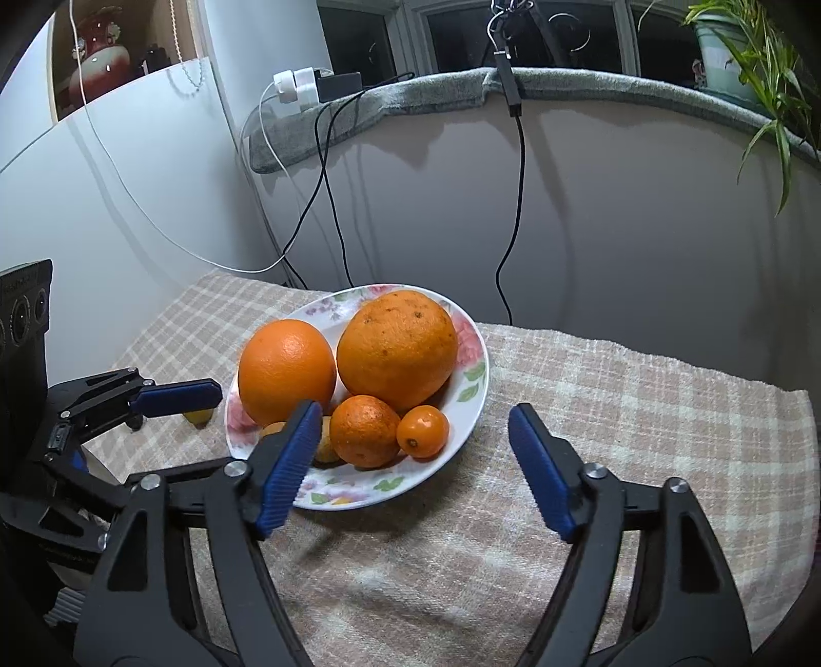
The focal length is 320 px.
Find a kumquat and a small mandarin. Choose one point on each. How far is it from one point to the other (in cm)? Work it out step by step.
Kumquat: at (422, 430), depth: about 13.8 cm
Small mandarin: at (365, 430), depth: about 14.2 cm
Difference in the image plane: about 2.7 cm
Depth difference = 14.2 - 13.8 = 0.4 cm
Straight-line distance = sqrt(difference in the image plane^2 + depth difference^2) = sqrt(2.7^2 + 0.4^2) = 2.7 cm
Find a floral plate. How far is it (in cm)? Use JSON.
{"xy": [462, 411], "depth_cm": 16.1}
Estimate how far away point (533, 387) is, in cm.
19.4
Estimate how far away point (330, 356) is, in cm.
19.2
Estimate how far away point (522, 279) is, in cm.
37.7
